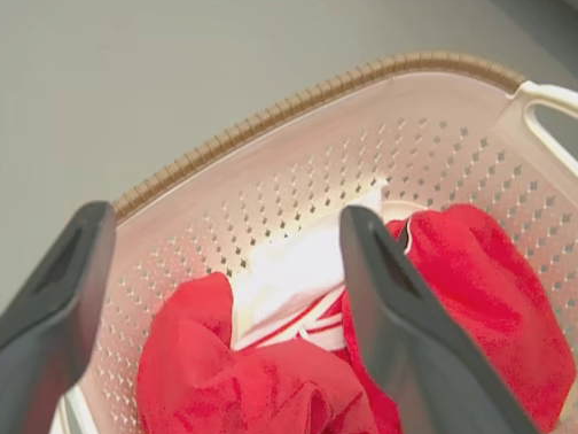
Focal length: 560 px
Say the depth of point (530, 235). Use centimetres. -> About 37.6 centimeters.
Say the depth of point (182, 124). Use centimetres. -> About 50.4 centimeters.
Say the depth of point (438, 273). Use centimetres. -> About 36.1 centimeters.
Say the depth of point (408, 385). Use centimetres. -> About 8.4 centimeters.
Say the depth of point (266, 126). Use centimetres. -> About 34.4 centimeters.
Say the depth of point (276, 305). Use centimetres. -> About 40.6 centimeters.
